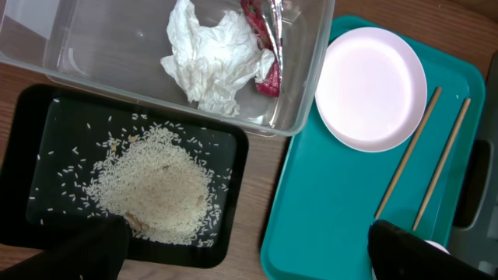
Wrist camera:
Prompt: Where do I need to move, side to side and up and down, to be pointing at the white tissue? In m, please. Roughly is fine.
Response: left by 0.04 and up by 0.02

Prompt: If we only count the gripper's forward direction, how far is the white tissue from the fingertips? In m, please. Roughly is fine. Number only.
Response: 0.27

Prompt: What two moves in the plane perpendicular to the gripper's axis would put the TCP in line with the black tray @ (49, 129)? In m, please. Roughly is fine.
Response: left by 0.26 and down by 0.06

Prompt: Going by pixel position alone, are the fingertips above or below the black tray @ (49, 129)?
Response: below

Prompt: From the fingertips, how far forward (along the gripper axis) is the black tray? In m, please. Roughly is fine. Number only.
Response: 0.22

